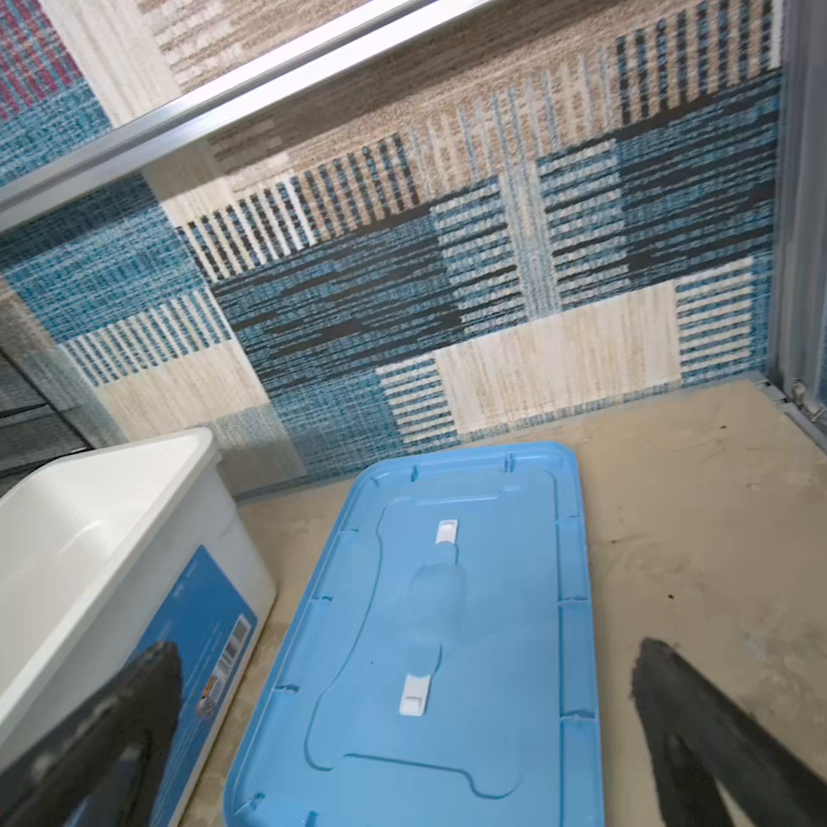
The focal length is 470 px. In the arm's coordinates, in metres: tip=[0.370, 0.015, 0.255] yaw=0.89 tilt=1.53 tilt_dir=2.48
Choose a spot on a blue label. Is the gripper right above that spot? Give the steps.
Blue label: at (213, 638)
Going straight down, the gripper lands: below the image
Error right in the image ≈ -0.222 m
Error up in the image ≈ 0.180 m
Image right, in the arm's axes = (cos(yaw), sin(yaw)) = (cos(0.89), sin(0.89)) = (0.629, 0.777)
Image up, in the arm's axes = (-sin(yaw), cos(yaw)) = (-0.777, 0.629)
Move = error right × image right + error up × image up = -0.222 × (0.629, 0.777) + 0.180 × (-0.777, 0.629) = (-0.279, -0.059) m
Goal = tip + move = (0.370, 0.015) + (-0.279, -0.059) = (0.091, -0.044) m
Length of the move = √((-0.279)² + (-0.059)²) = 0.285 m
Lined up (within 0.02 m)? 0.285 ≥ 0.02, so no
